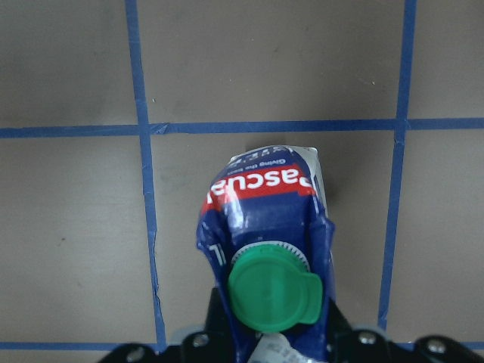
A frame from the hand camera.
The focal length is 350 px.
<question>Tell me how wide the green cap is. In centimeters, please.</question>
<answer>3.4 cm</answer>
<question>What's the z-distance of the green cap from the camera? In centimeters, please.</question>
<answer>12.5 cm</answer>
